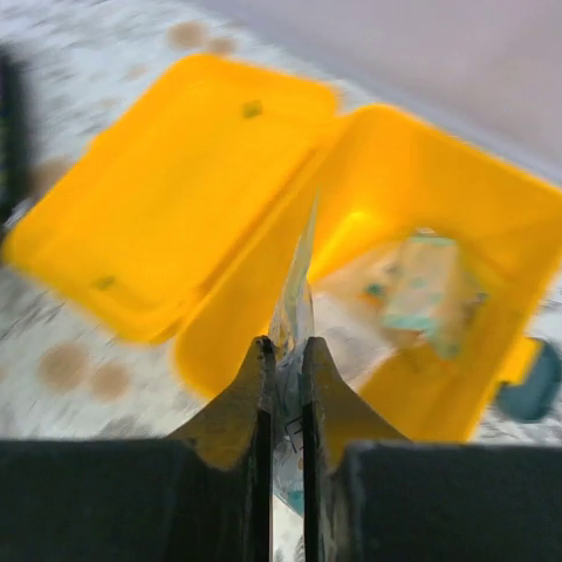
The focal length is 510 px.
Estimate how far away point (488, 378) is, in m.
0.27
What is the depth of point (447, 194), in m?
0.36
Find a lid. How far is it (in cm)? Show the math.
Pixel: (128, 239)
Opposite edges: (77, 302), (259, 68)
Size in pixels = √((259 - 77)² + (302 - 68)²) = 296 px
Real size ≈ 21.4 cm
Distance = focal length · real size / size in pixels = 510 · 21.4 / 296 = 36.9 cm
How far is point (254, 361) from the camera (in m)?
0.12
